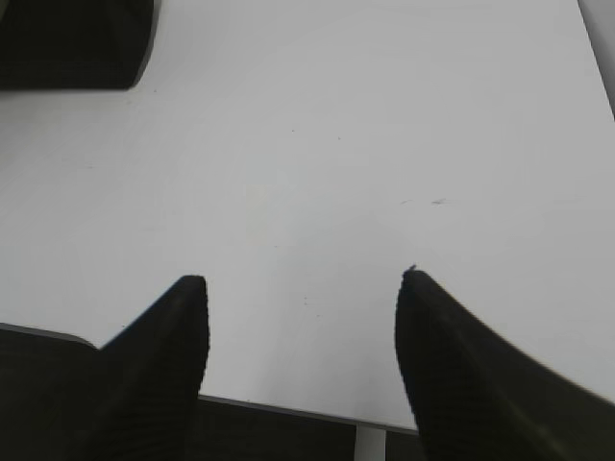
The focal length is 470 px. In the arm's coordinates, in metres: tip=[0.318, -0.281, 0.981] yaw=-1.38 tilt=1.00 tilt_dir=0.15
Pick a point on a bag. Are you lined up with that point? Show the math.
Bag: pixel (72, 39)
Spot straight below the gripper: (282, 438)
Offset right in the image ~ -0.183 m
Offset up in the image ~ 0.304 m
Image right, in the arm's axes = (cos(yaw), sin(yaw)) = (cos(-1.38), sin(-1.38)) = (0.190, -0.982)
Image up, in the arm's axes = (-sin(yaw), cos(yaw)) = (0.982, 0.190)
Move = offset right * image right + offset up * image up = -0.183 * (0.190, -0.982) + 0.304 * (0.982, 0.190) = (0.264, 0.237) m
New position = tip + move = (0.318, -0.281) + (0.264, 0.237) = (0.582, -0.044) m
Distance to move = sqrt(0.264**2 + 0.237**2) = 0.355 m
Lined up (within 0.02 m)? 0.355 >= 0.02, so no
